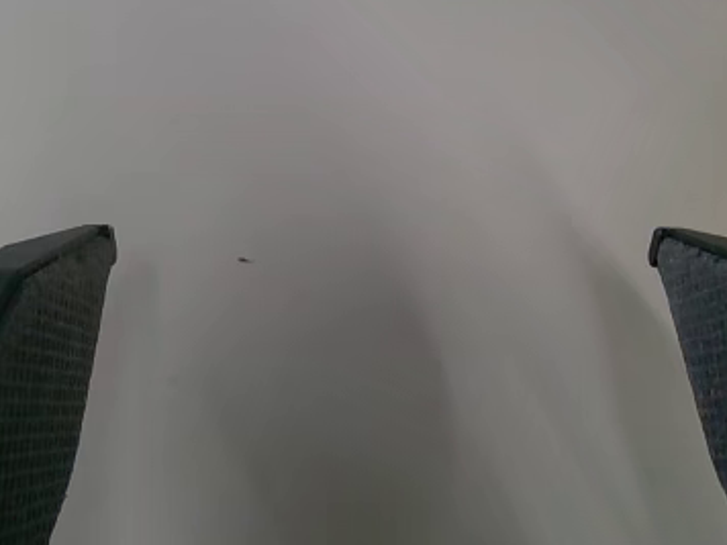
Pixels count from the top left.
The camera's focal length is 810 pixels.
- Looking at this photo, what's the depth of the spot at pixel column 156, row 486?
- 4.2 in
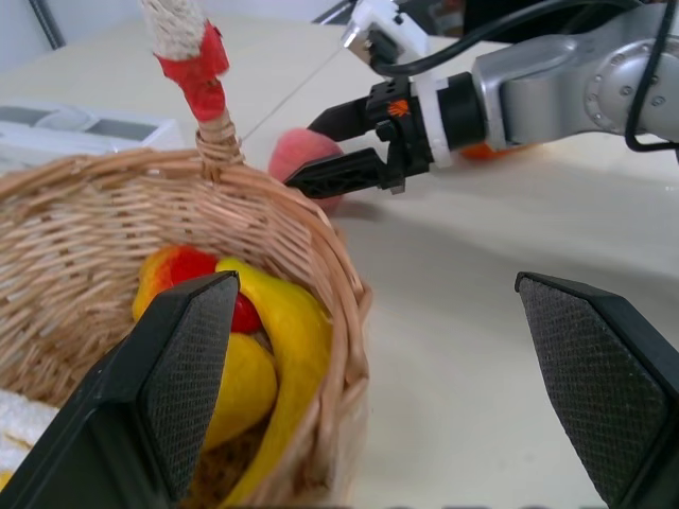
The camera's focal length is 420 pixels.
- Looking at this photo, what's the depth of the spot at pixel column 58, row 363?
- 9.1 in
